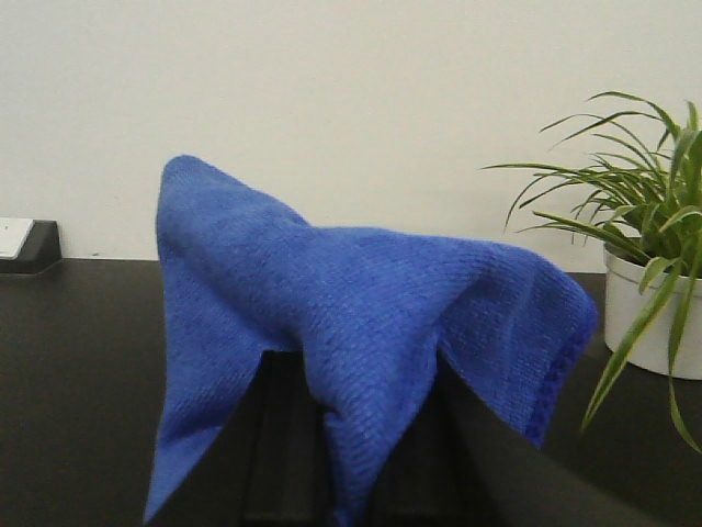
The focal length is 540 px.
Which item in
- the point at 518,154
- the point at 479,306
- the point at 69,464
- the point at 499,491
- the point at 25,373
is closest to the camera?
the point at 499,491

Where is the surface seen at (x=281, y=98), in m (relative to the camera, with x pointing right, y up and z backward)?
(-0.109, 0.242, -0.906)

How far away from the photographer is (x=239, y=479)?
73 millimetres

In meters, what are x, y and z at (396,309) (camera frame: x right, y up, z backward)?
(0.008, -0.011, -0.092)

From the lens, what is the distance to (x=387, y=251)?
106mm

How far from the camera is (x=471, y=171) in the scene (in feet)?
3.15

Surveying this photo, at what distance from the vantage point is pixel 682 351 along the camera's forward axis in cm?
57.4

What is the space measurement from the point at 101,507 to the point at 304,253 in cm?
38.8

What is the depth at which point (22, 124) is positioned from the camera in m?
0.91

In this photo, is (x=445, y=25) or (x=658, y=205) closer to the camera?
(x=658, y=205)

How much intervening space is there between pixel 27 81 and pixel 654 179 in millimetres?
924

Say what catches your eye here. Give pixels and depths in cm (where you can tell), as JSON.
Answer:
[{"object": "white pot", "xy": [647, 295]}, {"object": "blue cloth", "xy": [362, 318], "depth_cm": 9.0}]

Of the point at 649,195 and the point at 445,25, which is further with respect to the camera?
the point at 445,25

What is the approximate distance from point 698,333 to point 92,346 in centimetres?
67.9

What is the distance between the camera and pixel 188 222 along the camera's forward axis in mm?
132

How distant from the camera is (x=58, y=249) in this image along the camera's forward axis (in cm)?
97.9

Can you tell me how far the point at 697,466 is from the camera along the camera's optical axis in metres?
0.45

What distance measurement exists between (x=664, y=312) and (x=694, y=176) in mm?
152
